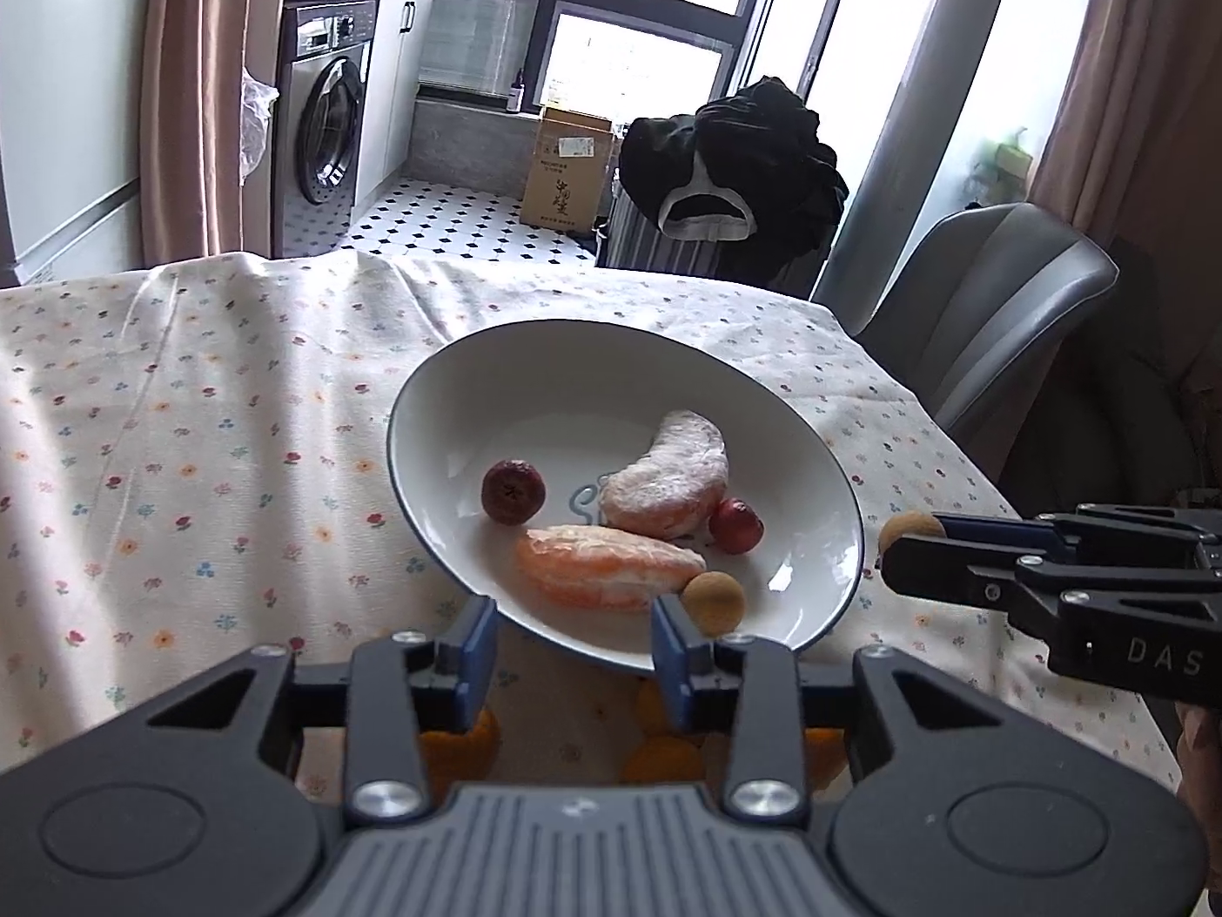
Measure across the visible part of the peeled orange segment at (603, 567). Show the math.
Actual span ≈ 7.1 cm
Endpoints: (517, 563), (701, 573)
Span in the image = √((701 - 517)² + (573 - 563)²) = 184 px
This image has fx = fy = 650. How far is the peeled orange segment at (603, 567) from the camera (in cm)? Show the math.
Distance = focal length · actual span / span in the image = 650 · 7.1 / 184 = 25.1 cm
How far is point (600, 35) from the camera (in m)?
2.328
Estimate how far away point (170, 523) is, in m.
0.227
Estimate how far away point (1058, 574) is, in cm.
13.2
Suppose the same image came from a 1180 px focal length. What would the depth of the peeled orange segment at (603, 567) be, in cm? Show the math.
Distance = focal length · actual span / span in the image = 1180 · 7.1 / 184 = 45.5 cm
